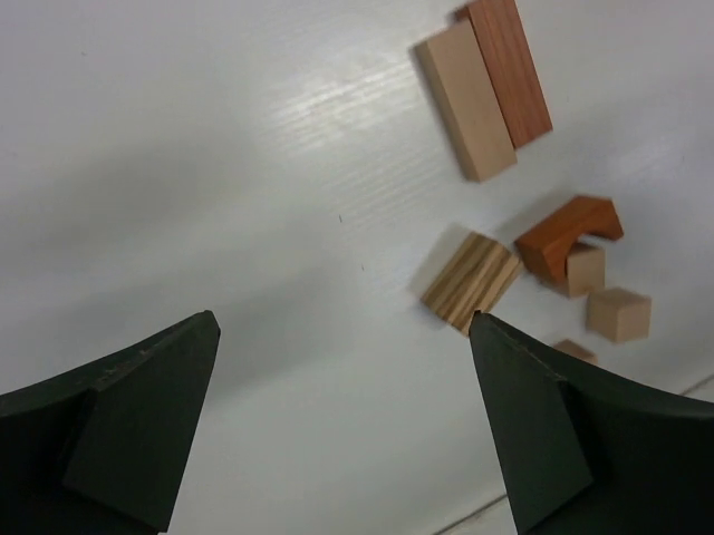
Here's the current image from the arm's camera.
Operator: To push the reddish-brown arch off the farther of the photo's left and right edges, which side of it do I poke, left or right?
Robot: Right.
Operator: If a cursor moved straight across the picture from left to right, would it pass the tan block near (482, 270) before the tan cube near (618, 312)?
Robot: Yes.
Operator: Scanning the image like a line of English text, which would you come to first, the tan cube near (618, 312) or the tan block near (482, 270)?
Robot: The tan block.
